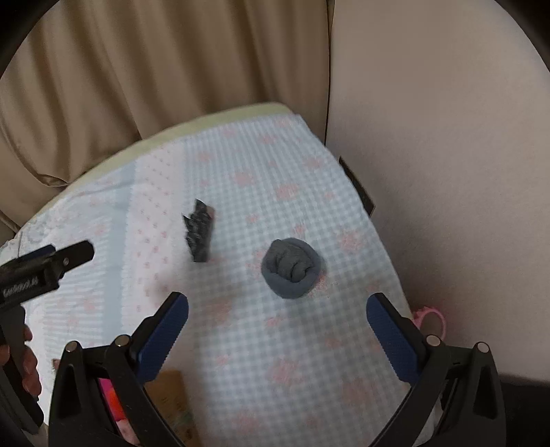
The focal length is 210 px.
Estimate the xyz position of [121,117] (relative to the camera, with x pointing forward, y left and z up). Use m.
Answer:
(0.604, 0.616, 0.439)

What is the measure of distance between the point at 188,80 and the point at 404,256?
916 millimetres

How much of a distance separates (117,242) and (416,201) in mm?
729

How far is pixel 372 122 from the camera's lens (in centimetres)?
47.6

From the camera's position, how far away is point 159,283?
1.170 feet

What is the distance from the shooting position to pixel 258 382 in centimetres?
25.6

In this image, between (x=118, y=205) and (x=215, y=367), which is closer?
(x=215, y=367)

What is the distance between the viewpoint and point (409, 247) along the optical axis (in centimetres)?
47.7

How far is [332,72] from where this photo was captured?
0.550 m

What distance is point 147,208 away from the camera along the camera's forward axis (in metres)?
0.459

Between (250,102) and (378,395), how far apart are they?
952 millimetres

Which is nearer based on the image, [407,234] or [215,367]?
[215,367]

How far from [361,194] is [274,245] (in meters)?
0.482

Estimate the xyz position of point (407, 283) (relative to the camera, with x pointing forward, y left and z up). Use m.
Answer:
(0.510, -0.387, -0.171)

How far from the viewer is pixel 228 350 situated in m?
0.287

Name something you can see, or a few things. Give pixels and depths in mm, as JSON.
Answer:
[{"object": "soft blanket", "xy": [309, 344], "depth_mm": 283}, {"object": "rolled gray sock ball", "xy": [291, 267], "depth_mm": 291}]

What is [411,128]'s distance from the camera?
35.1 centimetres

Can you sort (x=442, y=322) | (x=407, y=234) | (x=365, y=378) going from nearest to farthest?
(x=365, y=378) → (x=442, y=322) → (x=407, y=234)
